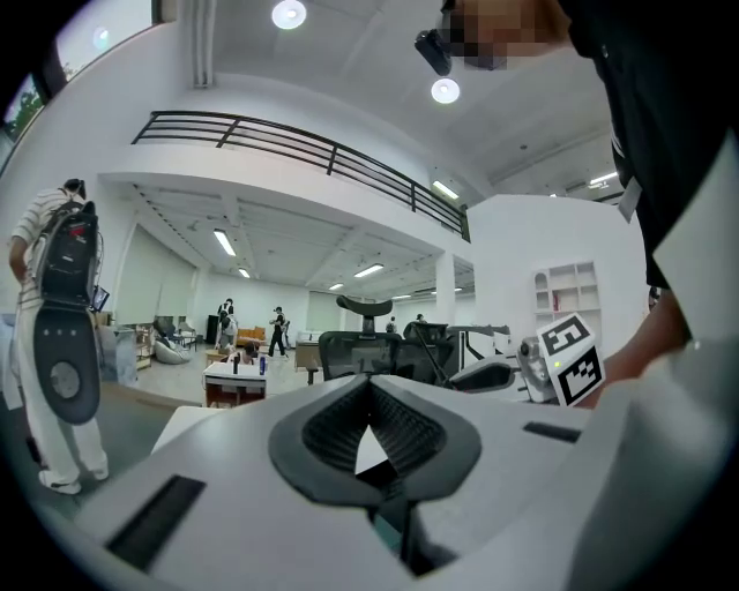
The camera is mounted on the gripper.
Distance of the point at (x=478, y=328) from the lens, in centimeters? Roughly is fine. 185 centimeters
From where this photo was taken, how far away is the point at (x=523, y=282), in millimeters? 2207 millimeters
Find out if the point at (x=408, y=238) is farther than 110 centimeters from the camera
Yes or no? Yes
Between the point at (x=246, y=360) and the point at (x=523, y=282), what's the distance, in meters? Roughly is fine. 4.07 meters
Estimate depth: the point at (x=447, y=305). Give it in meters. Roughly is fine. 2.64 meters
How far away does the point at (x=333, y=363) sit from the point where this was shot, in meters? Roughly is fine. 0.97 meters
